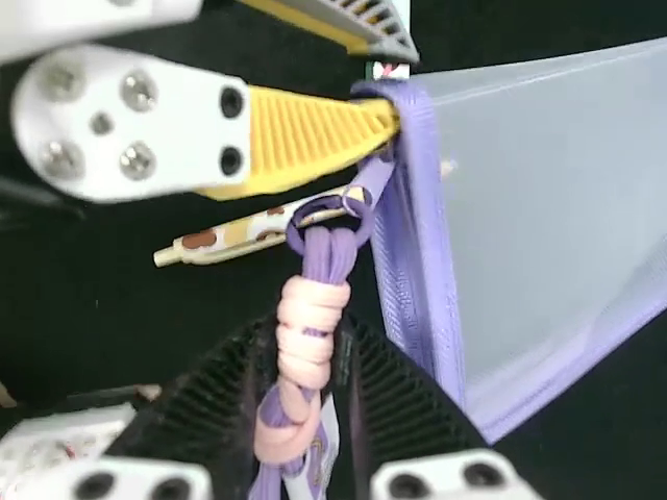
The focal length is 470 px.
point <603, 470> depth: 0.28 metres.
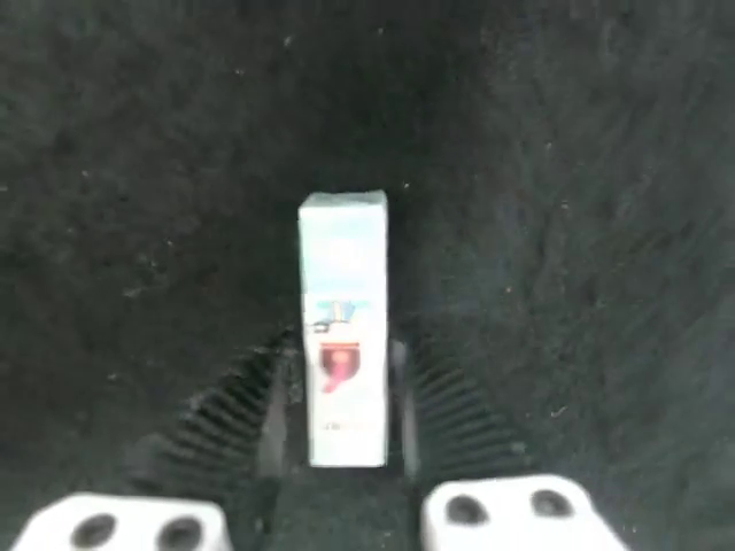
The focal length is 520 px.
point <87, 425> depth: 0.14 metres.
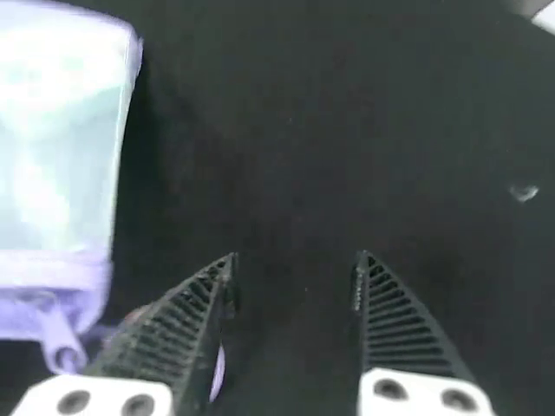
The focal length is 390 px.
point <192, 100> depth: 0.26 metres.
